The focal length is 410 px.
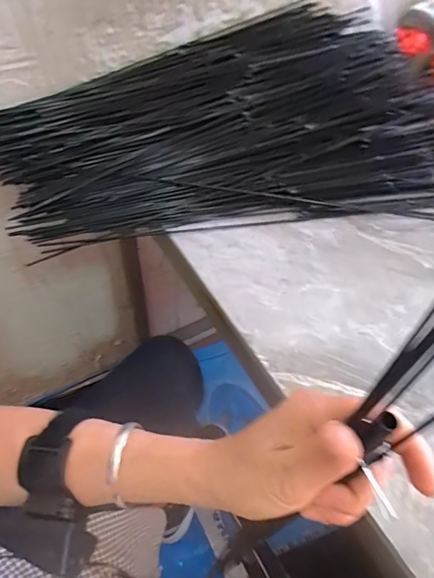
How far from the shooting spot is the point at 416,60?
2.357ft

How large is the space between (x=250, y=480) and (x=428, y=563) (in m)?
0.181

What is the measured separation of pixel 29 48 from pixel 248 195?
1.015ft

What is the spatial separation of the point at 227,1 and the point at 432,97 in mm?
306

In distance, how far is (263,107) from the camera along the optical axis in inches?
21.08

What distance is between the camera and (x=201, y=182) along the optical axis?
50.0 centimetres

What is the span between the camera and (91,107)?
519 millimetres

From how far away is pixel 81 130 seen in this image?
1.652ft

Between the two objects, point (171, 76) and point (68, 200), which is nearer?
point (68, 200)

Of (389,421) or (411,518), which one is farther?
(411,518)

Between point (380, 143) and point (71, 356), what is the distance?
78.0 cm

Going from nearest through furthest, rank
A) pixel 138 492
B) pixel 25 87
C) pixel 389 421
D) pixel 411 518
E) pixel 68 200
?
pixel 389 421
pixel 138 492
pixel 411 518
pixel 68 200
pixel 25 87

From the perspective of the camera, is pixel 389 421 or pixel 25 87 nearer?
pixel 389 421

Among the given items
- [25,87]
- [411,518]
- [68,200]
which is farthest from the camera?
[25,87]

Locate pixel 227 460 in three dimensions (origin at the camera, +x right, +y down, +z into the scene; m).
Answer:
(0.006, 0.100, 0.229)

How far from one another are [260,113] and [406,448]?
17.61 inches

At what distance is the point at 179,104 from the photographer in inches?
21.09

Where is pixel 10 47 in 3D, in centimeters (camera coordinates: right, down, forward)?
(-24.2, -28.1, 48.9)

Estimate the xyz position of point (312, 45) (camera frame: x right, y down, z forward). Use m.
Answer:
(0.130, -0.335, 0.593)

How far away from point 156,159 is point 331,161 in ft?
0.722

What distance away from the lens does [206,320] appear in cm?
113.8

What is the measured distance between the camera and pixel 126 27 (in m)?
0.535

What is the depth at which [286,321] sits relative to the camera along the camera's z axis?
0.412m
